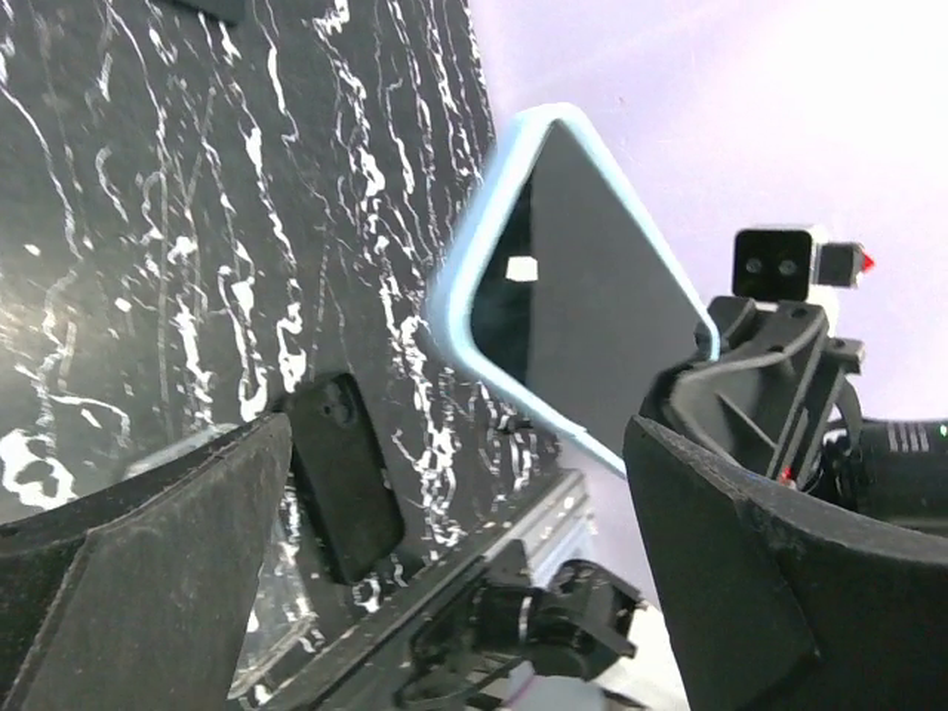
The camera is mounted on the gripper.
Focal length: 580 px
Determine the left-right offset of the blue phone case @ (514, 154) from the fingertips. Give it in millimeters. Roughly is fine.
Roughly 14 mm to the right for the blue phone case.
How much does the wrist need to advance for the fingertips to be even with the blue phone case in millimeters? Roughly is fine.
Looks like 48 mm.
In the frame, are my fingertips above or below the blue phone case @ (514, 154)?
In the frame, the fingertips are below the blue phone case @ (514, 154).
